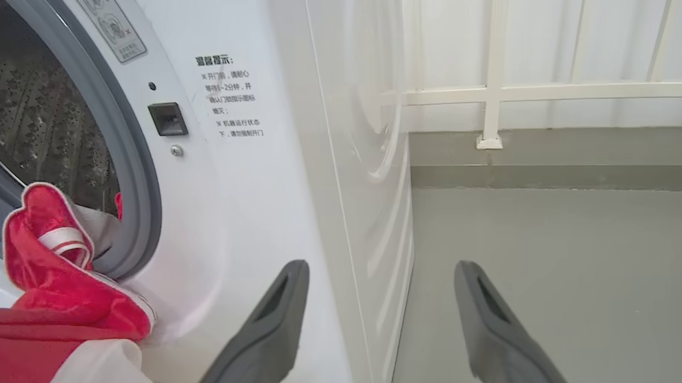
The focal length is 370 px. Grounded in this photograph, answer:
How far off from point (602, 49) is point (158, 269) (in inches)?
50.59

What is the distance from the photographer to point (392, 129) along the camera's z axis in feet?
1.749

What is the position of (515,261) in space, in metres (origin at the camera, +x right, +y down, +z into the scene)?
(0.388, 0.155, 0.777)

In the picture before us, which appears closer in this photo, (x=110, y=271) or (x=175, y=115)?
(x=175, y=115)

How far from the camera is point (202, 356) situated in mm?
386

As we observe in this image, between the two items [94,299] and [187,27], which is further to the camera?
[94,299]

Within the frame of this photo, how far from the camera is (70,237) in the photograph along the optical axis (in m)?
0.361

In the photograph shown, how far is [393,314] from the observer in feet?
1.856

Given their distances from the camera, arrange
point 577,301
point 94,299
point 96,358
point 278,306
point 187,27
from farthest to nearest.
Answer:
point 577,301
point 94,299
point 96,358
point 187,27
point 278,306

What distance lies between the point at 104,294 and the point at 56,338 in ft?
0.208

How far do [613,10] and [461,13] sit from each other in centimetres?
42.0

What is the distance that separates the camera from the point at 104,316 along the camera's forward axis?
1.140 ft

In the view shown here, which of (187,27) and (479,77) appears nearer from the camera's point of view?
(187,27)

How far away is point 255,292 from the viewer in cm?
30.9

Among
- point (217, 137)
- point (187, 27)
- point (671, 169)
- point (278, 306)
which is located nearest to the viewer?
point (278, 306)

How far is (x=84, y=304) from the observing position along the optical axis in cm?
33.9

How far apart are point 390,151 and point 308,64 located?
0.962ft

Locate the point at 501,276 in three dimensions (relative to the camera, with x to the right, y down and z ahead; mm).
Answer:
(342, 181, 745)

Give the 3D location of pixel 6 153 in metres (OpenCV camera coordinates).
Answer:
(-0.423, -0.048, 0.491)

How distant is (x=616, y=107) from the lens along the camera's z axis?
1.151 metres

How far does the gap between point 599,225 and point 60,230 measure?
1022mm

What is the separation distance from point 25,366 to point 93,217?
184 millimetres

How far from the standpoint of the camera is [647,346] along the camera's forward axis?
538mm
